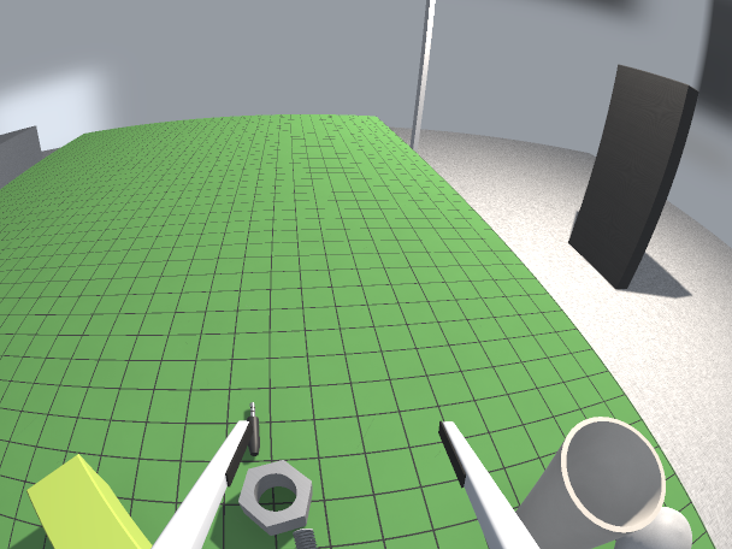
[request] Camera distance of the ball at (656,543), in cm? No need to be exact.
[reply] 13 centimetres
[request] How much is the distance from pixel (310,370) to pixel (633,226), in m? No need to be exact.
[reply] 2.06 metres
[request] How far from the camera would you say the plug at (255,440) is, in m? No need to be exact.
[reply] 0.22 metres
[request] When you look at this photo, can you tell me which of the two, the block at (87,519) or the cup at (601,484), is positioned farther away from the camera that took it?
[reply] the cup
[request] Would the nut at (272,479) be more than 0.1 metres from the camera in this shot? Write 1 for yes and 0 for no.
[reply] 1
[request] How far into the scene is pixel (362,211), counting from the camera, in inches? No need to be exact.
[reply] 21 inches
